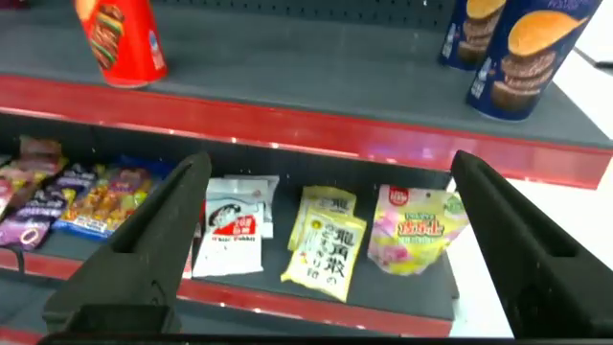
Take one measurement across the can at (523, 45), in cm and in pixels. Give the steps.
Actual size ≈ 6.5 cm
Endpoints: (496, 28), (558, 67)
Size in pixels = √((558 - 496)² + (67 - 28)²) = 73 px
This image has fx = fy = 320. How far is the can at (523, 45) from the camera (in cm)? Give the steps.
Distance from the camera = focal length × actual size / size in pixels = 320 × 6.5 / 73 = 28.5 cm
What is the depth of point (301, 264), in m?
0.637
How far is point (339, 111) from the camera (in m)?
0.313
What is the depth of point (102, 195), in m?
0.728
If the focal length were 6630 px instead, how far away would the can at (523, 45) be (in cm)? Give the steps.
Distance from the camera = focal length × actual size / size in pixels = 6630 × 6.5 / 73 = 590.3 cm
